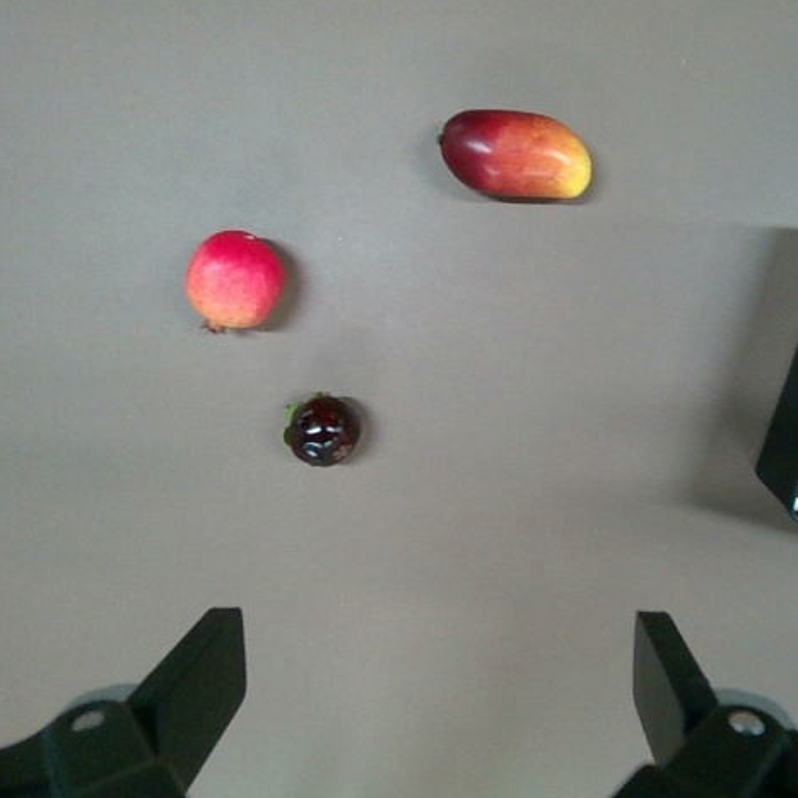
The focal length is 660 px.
15 centimetres of clearance, enough for the mango-like fruit at (503, 152)? Answer yes or no.
Yes.
how wide is the red-pink round fruit at (238, 272), more than 20 centimetres? Answer yes or no.
No.
How far do you reckon the mango-like fruit at (503, 152) is from the red-pink round fruit at (238, 272)? Answer in a sentence.
I'd say 22.5 centimetres.
What does the mango-like fruit at (503, 152) measure lengthwise? Answer in a sentence.
My estimate is 11.6 centimetres.
